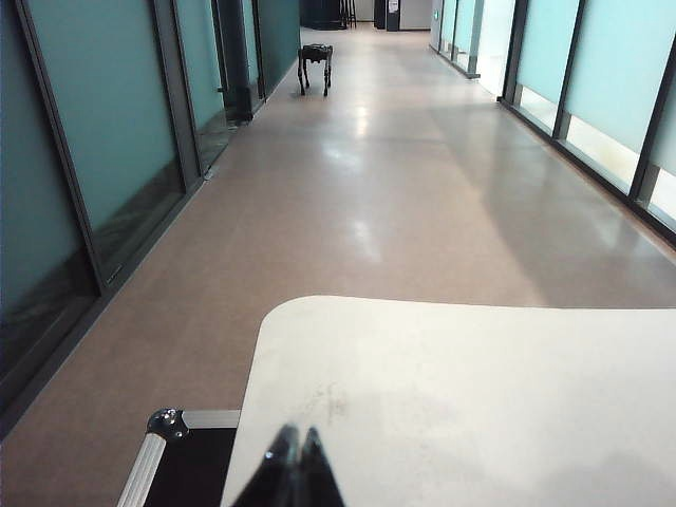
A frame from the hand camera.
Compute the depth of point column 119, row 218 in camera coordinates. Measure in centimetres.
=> Approx. 216.1 cm
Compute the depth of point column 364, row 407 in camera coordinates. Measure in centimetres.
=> Approx. 31.6 cm
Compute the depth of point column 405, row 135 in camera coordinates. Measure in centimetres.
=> Approx. 372.8 cm
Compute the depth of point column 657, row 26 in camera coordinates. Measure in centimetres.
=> Approx. 223.9 cm
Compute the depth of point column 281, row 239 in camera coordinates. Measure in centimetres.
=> Approx. 226.3 cm
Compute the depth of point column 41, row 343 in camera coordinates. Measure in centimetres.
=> Approx. 154.3 cm
